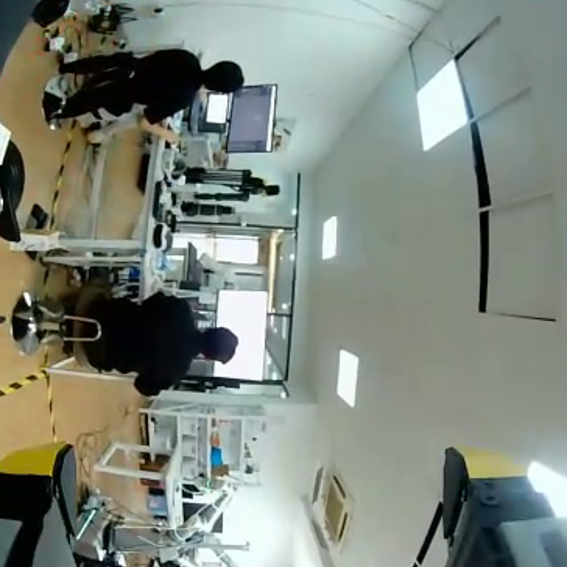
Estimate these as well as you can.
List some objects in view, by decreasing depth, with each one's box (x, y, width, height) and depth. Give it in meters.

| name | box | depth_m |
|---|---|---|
| white desk | [93, 441, 91, 87] | 2.617 |
| computer monitor | [204, 93, 28, 32] | 2.200 |
| computer monitor | [226, 84, 51, 70] | 2.157 |
| white desk | [11, 139, 156, 159] | 1.843 |
| round metal stool | [11, 291, 90, 64] | 1.611 |

